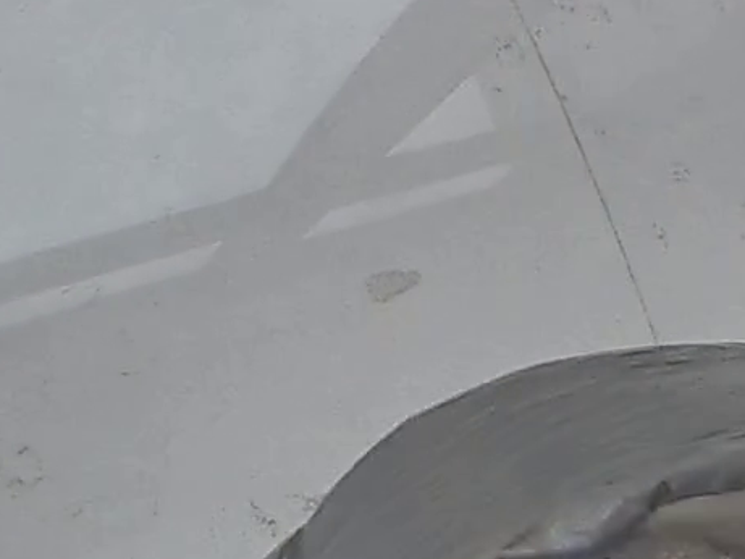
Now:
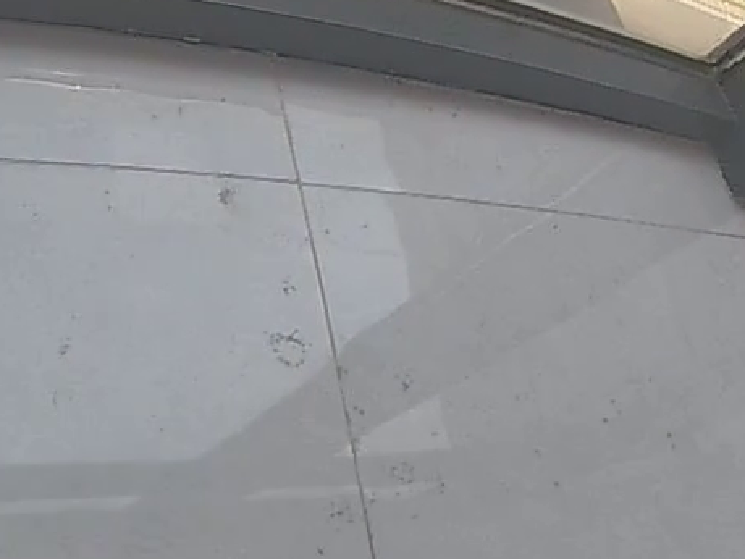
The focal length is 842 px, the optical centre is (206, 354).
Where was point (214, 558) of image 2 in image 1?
[384, 110]
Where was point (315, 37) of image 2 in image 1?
out of view
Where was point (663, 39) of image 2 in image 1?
out of view
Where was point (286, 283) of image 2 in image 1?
out of view
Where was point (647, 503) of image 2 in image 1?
out of view
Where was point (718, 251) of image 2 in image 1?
out of view
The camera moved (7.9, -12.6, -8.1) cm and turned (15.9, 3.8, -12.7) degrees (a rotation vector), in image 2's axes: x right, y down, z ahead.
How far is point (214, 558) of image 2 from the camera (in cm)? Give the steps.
Same point in image 1: (384, 110)
Lens distortion: too large to triangulate
Depth by eye ≈ 57.3 cm
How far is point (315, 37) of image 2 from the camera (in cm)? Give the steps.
Same point in image 1: out of view, so can't triangulate
Depth by eye ≈ 73.9 cm
